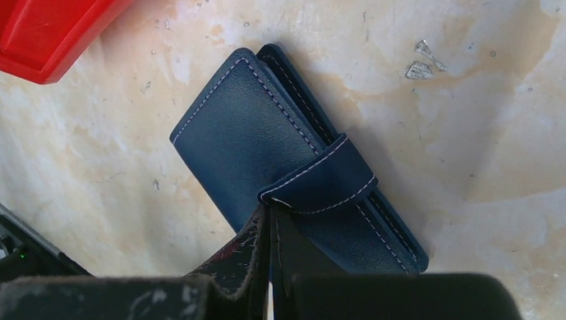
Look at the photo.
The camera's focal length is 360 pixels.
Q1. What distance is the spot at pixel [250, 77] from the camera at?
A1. 5.1 in from the camera.

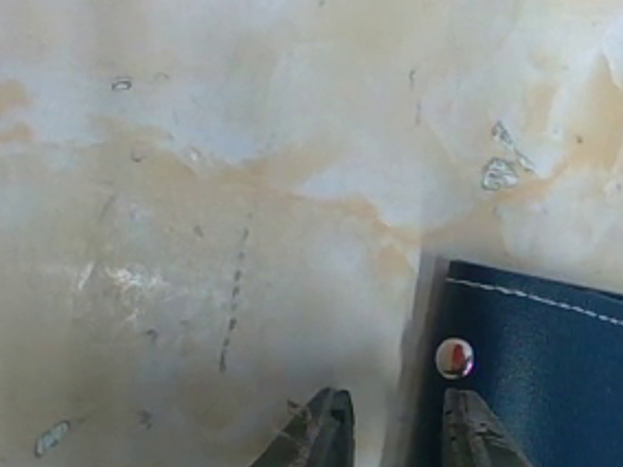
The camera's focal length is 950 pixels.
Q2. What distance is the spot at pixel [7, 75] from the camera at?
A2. 5.0 in from the camera.

